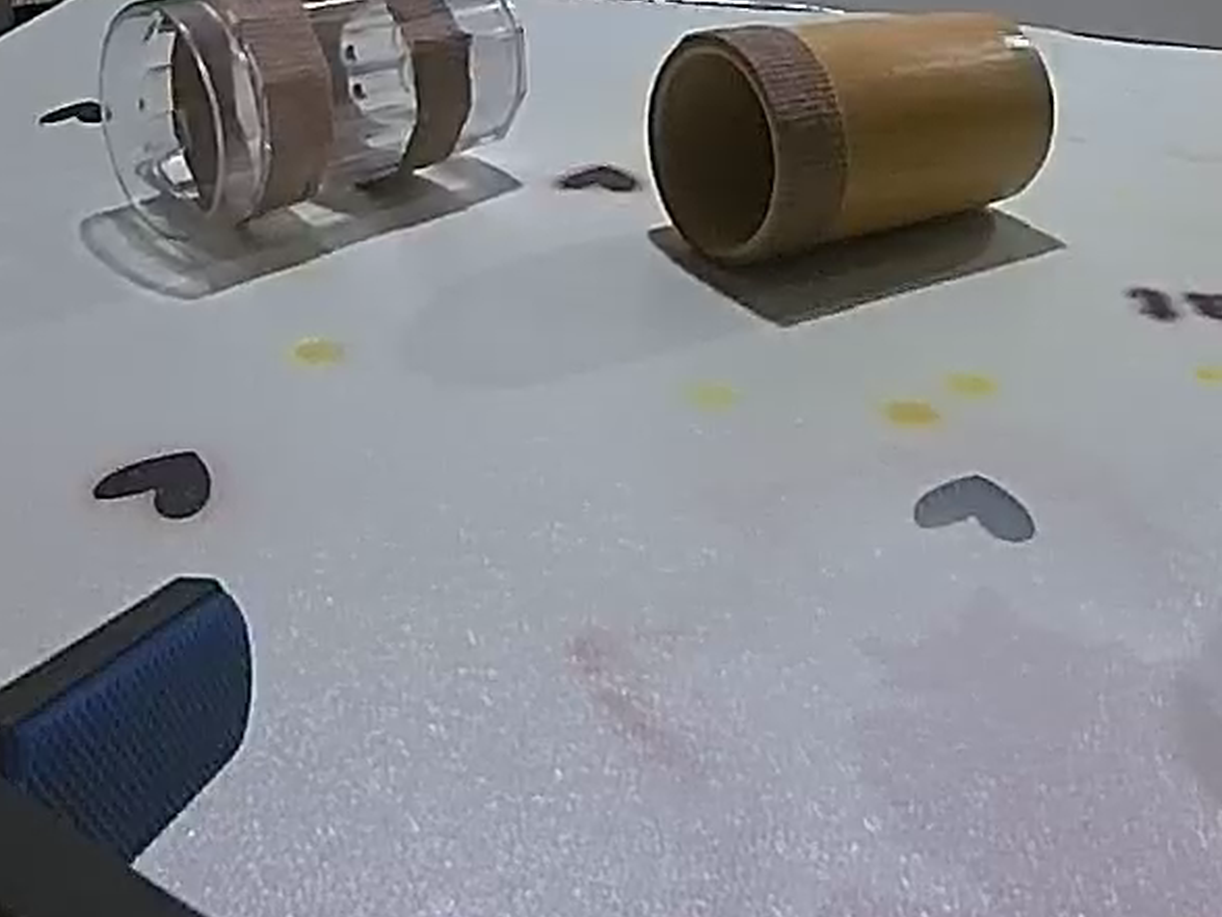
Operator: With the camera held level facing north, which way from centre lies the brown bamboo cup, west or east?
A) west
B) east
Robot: B
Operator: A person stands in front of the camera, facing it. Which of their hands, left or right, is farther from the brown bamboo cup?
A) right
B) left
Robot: A
